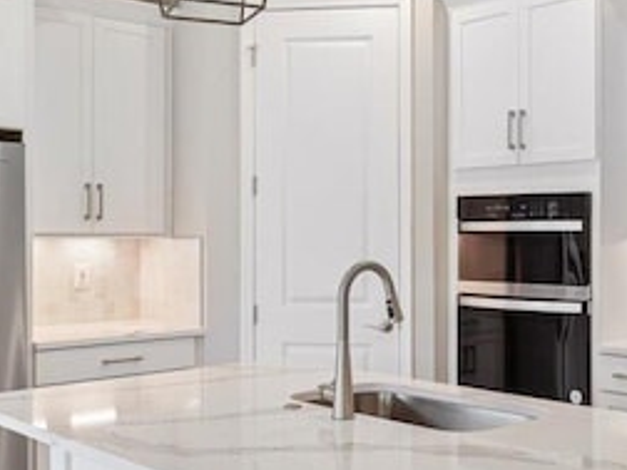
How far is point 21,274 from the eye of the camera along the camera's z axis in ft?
13.4

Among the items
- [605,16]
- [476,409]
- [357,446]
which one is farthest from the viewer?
[605,16]

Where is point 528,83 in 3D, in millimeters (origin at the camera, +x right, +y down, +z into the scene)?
(867, -612, 3854)

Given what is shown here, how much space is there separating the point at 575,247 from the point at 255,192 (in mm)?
1507

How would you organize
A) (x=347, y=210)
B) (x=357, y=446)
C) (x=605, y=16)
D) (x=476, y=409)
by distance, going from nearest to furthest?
(x=357, y=446) < (x=476, y=409) < (x=605, y=16) < (x=347, y=210)

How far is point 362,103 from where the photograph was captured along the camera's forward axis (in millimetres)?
4297

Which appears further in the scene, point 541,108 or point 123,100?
point 123,100

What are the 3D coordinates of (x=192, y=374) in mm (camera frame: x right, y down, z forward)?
(-344, 408, 2937)

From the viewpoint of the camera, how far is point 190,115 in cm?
472

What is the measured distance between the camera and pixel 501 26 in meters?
3.97

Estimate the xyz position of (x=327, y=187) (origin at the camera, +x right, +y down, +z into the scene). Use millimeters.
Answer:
(69, -208, 4337)

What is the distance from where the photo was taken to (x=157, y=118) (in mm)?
4724

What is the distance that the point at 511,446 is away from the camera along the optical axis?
1.92m

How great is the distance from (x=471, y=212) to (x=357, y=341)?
0.76 meters

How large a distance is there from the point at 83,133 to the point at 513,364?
213 cm

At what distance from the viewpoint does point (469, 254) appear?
410 centimetres

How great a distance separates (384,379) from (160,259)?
2.43 m

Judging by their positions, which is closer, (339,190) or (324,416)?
(324,416)

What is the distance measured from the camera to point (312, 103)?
4360mm

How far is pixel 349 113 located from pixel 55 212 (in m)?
1.33

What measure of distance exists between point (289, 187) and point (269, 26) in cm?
73

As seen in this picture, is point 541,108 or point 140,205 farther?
point 140,205

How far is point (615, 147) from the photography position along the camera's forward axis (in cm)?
370
